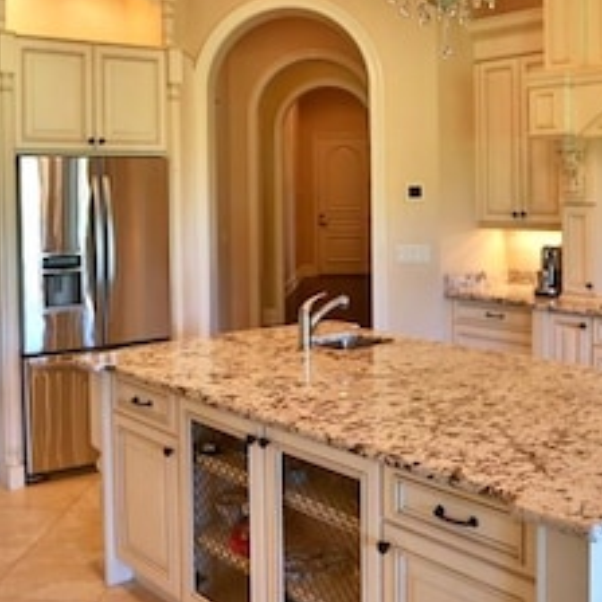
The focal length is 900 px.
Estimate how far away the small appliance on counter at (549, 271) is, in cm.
491.4
